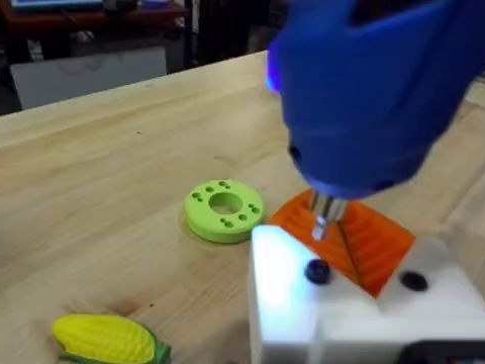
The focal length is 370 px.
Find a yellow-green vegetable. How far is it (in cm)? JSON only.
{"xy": [107, 339], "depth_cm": 26.6}
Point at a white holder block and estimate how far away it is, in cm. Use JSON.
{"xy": [280, 302], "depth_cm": 10.5}
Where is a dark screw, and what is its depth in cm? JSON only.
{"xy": [316, 272], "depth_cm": 11.2}
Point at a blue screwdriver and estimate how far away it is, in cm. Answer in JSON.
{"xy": [380, 91], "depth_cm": 7.0}
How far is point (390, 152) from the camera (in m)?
0.08
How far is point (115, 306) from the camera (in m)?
0.32
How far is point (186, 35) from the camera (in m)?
2.19
